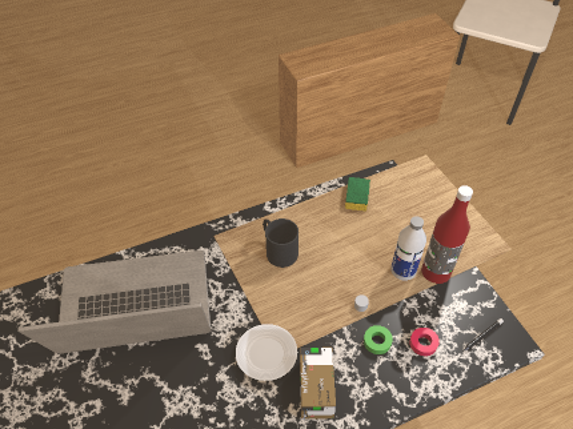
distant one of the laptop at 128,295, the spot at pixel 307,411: laptop at 128,295
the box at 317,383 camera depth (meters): 1.17
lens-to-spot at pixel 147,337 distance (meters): 1.29
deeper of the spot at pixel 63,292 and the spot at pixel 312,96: spot at pixel 312,96
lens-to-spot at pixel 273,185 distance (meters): 2.73
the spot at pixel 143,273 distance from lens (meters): 1.42
